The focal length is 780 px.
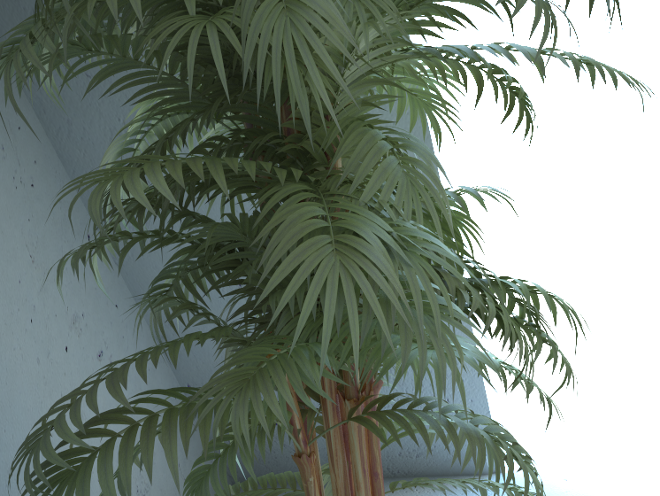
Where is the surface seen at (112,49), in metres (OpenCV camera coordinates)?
(-0.30, -0.27, 1.07)

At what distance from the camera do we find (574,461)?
118 inches

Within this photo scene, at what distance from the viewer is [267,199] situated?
118cm

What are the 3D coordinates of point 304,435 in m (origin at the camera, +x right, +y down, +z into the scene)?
(-0.04, 0.28, 1.16)

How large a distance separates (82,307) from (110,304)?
0.51 ft

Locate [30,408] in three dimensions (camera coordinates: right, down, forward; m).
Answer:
(-0.81, 0.43, 2.14)

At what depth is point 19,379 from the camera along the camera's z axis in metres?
2.11

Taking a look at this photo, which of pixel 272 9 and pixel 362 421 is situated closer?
pixel 272 9

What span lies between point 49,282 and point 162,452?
2.72ft

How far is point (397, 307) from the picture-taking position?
0.74m

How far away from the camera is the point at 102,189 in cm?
83

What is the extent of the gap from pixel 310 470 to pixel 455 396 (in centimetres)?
169

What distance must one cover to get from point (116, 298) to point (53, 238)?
1.20 ft

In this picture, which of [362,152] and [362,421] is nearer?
[362,152]

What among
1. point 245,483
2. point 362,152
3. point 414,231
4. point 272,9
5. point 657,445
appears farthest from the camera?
point 657,445

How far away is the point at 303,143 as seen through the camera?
107cm

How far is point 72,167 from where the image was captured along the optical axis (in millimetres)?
2404

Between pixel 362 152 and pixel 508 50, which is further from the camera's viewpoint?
pixel 508 50

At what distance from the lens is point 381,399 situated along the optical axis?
3.82ft

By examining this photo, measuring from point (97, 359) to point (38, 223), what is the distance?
1.57ft

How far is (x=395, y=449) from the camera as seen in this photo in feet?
9.86

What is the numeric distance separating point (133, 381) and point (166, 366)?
24 centimetres

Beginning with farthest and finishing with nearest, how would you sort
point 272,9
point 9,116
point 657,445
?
1. point 657,445
2. point 9,116
3. point 272,9
